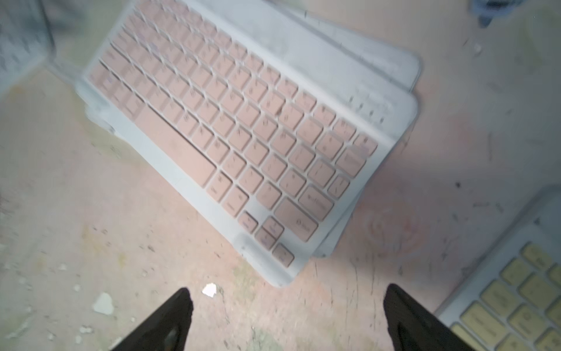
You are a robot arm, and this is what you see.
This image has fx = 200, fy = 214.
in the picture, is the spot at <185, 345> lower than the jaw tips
Yes.

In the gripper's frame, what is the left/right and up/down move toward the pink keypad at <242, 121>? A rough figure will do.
That's 3 cm left and 6 cm up.

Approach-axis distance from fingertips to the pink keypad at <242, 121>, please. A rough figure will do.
About 10 cm, forward only.

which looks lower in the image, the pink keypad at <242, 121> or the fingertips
In the image, the fingertips appear lower than the pink keypad at <242, 121>.

